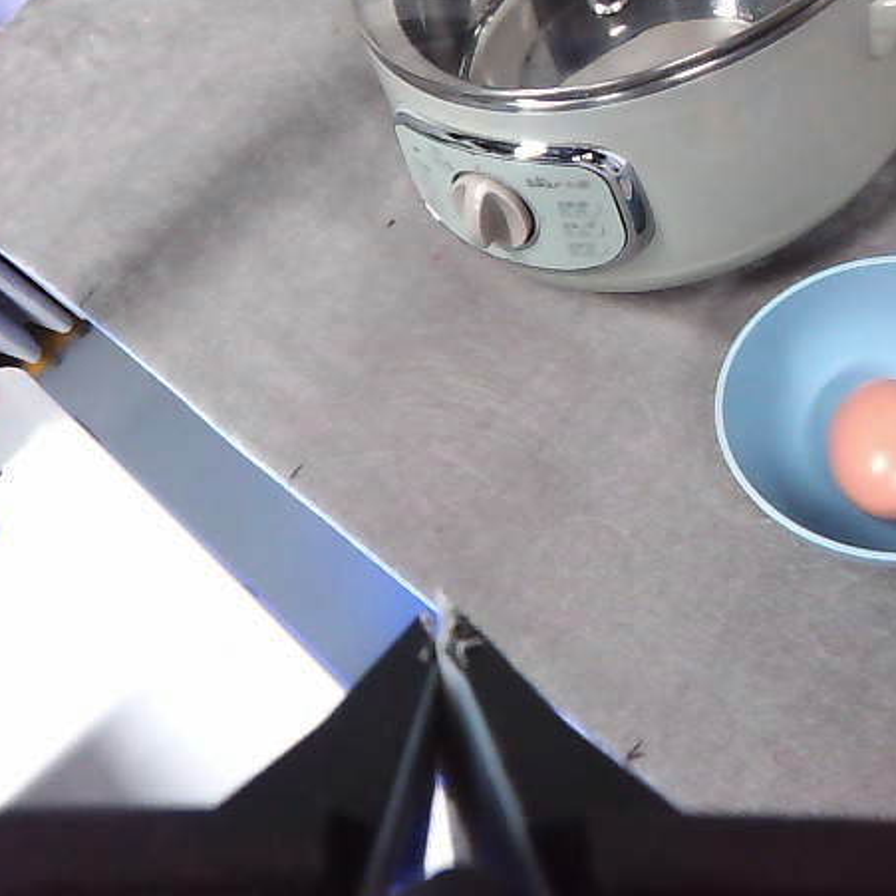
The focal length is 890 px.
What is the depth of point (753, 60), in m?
0.305
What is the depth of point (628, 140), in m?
0.327
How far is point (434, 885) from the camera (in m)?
0.074
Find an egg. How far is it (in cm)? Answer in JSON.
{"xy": [889, 448], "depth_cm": 32.8}
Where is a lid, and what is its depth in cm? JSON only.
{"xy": [589, 40], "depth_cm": 47.3}
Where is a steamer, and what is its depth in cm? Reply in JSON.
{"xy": [686, 179], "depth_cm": 34.2}
